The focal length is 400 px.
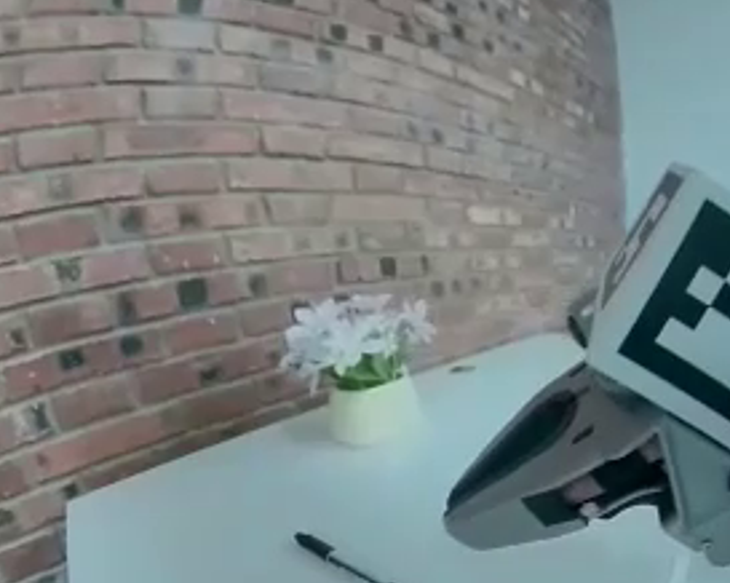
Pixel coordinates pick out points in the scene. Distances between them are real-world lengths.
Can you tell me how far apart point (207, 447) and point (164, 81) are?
586 mm

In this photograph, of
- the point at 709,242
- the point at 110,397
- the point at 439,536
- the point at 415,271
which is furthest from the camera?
the point at 415,271

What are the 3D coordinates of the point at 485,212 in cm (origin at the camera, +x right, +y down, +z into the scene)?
(30.8, -21.8, 106.2)

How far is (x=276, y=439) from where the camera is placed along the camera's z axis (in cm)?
60.5

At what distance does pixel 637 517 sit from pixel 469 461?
207mm

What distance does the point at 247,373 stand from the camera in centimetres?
69.8

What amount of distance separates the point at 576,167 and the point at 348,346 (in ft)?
4.20

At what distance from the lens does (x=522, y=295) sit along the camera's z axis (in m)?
1.15

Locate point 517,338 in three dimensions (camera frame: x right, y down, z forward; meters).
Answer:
(0.445, 0.127, 1.135)

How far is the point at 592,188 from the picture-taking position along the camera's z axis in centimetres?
143.8

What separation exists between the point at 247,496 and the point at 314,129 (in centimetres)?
64.1

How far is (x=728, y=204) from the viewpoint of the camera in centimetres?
8.7

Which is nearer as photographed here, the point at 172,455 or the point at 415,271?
the point at 172,455

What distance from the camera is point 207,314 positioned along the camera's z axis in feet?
2.20

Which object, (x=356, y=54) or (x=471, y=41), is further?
(x=471, y=41)

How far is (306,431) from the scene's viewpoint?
0.62 meters

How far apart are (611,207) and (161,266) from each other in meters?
1.63

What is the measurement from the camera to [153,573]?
308mm

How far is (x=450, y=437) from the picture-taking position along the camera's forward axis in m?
0.51

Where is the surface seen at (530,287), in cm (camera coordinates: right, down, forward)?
(49.7, -2.8, 117.8)

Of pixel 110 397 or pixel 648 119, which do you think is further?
pixel 648 119

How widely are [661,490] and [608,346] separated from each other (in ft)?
0.26

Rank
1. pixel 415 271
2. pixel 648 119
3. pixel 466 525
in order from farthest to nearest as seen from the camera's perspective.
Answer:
pixel 648 119
pixel 415 271
pixel 466 525
